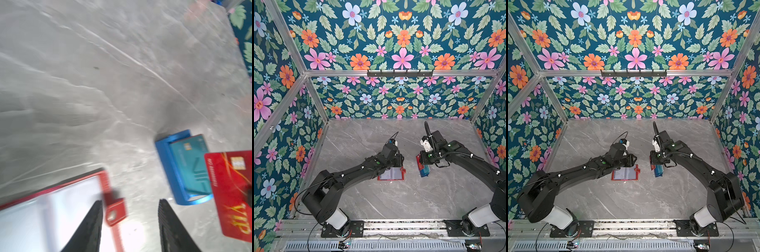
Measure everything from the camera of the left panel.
In this image, the teal credit card at column 189, row 168 sits on the gripper's right.
For the fingertips to be even with the teal credit card at column 189, row 168, the arm must advance 4.2 in.
